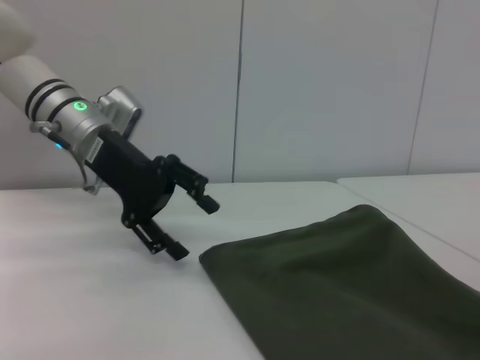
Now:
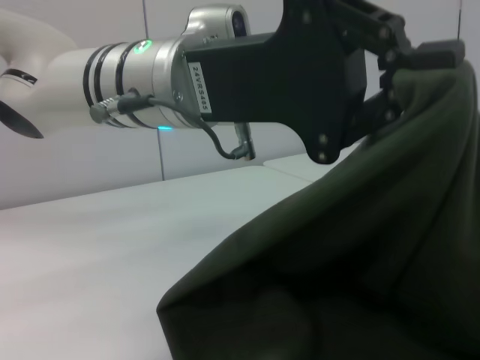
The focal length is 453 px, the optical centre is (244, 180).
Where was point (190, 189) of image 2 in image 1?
[258, 196]
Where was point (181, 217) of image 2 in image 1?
[245, 226]
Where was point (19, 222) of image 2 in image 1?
[91, 203]
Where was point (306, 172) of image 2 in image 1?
[382, 198]
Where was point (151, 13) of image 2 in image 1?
[248, 14]
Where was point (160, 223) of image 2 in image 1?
[223, 229]
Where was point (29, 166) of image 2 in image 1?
hidden
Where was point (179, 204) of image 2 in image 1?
[245, 211]
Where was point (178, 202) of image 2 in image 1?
[244, 209]
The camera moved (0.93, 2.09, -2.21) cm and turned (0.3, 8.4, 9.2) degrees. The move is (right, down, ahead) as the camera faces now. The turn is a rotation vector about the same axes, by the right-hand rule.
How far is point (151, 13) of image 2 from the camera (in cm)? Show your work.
In image 1: (248, 14)
Lens distortion: small
With the camera's turn undone = (248, 14) rotated by (-0.3, -8.4, -9.2) degrees = (155, 21)
Shift in y = 21 - 13 = 8 px, too small to triangulate
Depth ≈ 77.2 cm
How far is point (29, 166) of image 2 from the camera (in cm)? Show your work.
In image 1: hidden, so can't triangulate
Depth ≈ 73.8 cm
